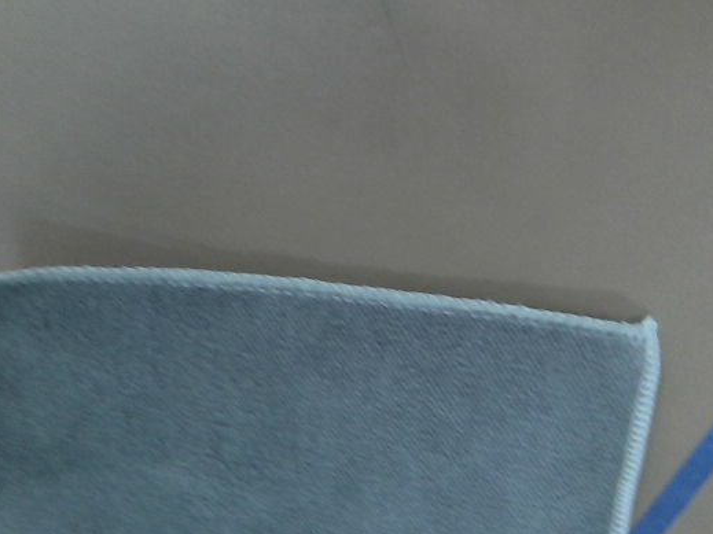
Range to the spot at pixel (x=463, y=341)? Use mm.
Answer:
214 mm
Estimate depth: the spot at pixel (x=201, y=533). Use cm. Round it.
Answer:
25 cm
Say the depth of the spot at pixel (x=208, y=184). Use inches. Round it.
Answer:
9 in
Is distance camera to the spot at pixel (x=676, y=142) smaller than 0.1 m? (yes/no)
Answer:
no
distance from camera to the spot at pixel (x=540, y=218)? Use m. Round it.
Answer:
0.20 m
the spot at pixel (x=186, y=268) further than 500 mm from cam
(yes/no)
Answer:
no
